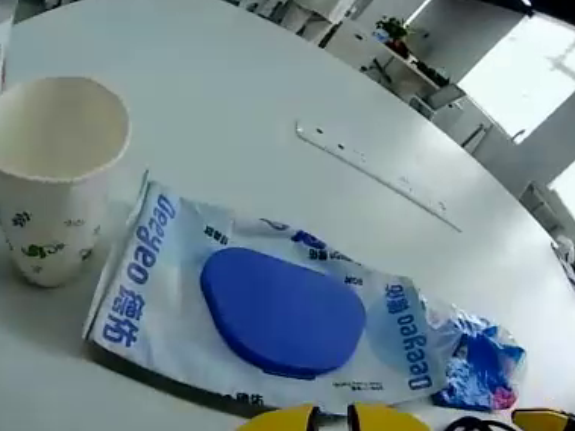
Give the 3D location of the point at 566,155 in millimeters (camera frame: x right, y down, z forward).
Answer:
(2441, -672, 2035)

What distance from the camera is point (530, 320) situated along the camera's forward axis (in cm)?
39.1

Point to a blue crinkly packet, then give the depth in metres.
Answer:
[477,364], 0.234 metres

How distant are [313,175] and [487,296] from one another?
0.277m

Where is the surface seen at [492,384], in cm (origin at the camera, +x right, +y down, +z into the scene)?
(19.1, 15.6, 22.5)

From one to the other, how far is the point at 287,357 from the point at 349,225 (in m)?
0.160

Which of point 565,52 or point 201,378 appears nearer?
point 201,378

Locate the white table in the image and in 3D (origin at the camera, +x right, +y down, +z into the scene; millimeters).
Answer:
(295, 70), at (6, -264, 542)

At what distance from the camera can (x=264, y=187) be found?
0.268m

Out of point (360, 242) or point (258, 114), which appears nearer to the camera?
point (360, 242)

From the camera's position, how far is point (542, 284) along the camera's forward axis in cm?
56.8

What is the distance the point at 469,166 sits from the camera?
2.774 feet

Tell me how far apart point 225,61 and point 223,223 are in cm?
32.0

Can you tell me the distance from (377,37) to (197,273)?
3.610 meters

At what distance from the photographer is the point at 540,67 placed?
2587 mm

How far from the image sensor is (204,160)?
0.253m

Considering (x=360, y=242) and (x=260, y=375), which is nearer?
(x=260, y=375)

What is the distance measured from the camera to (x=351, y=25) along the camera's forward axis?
259.2cm

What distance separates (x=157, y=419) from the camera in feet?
0.377
